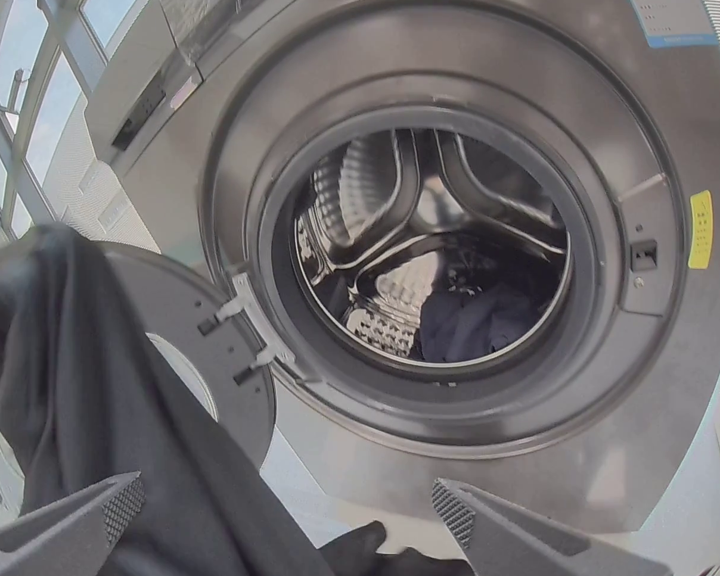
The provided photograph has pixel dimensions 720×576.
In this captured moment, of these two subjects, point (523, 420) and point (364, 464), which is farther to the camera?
point (364, 464)

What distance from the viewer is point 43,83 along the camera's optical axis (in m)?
1.040

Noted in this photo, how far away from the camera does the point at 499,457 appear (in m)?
0.340

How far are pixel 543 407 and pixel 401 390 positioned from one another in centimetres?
16.3

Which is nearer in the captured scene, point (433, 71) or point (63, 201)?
point (433, 71)

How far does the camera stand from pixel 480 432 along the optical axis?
344 mm

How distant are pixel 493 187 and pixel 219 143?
0.397m

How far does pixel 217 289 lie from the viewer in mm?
332

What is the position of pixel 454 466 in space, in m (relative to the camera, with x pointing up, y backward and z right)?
(-0.232, -0.378, 0.137)

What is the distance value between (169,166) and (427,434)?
44.2cm

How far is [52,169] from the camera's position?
140.3 cm

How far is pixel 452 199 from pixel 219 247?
35.8cm

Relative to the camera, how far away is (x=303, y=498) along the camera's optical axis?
0.612 m

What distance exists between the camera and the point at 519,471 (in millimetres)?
339

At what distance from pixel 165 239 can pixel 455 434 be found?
1.450 ft

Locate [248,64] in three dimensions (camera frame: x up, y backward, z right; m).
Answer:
(0.182, -0.209, -0.078)

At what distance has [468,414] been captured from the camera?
1.068 ft

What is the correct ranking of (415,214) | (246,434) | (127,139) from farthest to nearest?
(415,214) > (246,434) > (127,139)

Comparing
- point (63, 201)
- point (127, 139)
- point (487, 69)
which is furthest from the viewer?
point (63, 201)

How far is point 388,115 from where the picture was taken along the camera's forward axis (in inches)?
8.28

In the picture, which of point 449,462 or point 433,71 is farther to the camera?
point 449,462

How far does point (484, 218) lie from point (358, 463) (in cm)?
44.0

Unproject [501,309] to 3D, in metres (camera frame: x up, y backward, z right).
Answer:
(-0.025, -0.416, 0.192)
